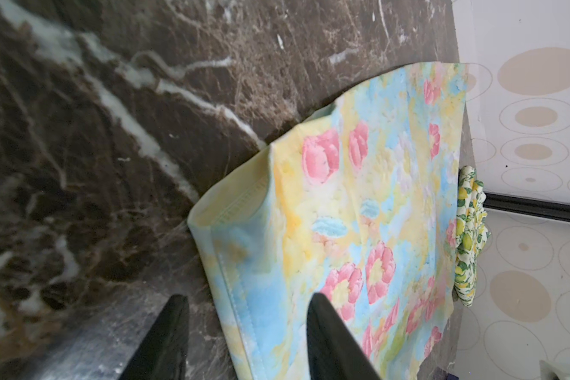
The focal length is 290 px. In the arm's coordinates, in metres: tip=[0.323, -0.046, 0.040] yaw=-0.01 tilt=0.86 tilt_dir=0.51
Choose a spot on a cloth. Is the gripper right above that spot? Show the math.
Cloth: pixel (331, 218)
Going straight down, the gripper lands at: (184, 277)
Offset right in the picture ≈ 0.104 m
Offset up in the picture ≈ 0.001 m
Picture right, in the arm's axes = (cos(yaw), sin(yaw)) = (cos(-0.01), sin(-0.01)) = (1.000, -0.010)
Picture up, in the arm's axes = (-sin(yaw), cos(yaw)) = (0.010, 1.000)
Move = offset right · picture right + offset up · picture up = 0.104 · (1.000, -0.010) + 0.001 · (0.010, 1.000) = (0.104, 0.000) m
New position = tip + move = (0.323, -0.046) + (0.104, 0.000) = (0.427, -0.046) m
Distance to move = √(0.104² + 0.000²) = 0.104 m
Lined up (within 0.02 m)? 0.104 ≥ 0.02, so no
